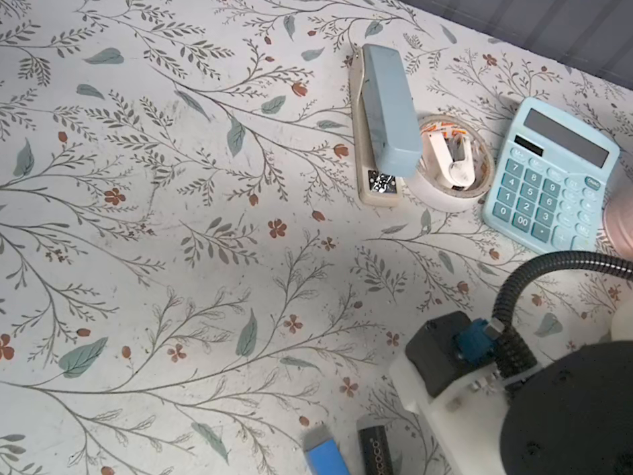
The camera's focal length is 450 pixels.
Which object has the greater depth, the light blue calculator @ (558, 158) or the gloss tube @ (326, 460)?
The light blue calculator.
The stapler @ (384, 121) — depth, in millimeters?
372 mm.
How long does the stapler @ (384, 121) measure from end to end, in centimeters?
14.0 cm.
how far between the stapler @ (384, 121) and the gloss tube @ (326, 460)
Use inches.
9.8 in.
